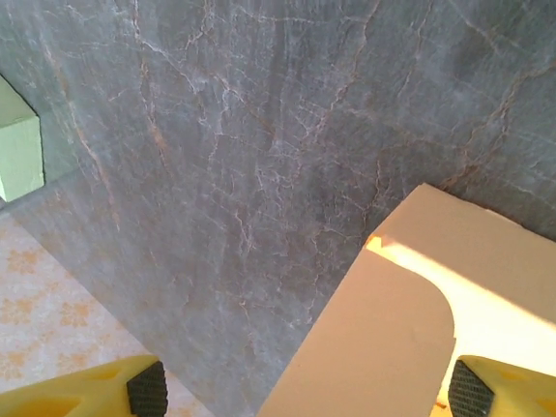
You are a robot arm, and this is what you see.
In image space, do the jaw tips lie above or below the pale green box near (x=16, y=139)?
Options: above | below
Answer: below
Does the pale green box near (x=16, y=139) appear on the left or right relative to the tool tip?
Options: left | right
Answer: left
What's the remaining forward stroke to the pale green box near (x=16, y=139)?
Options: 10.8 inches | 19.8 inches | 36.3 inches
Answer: 10.8 inches
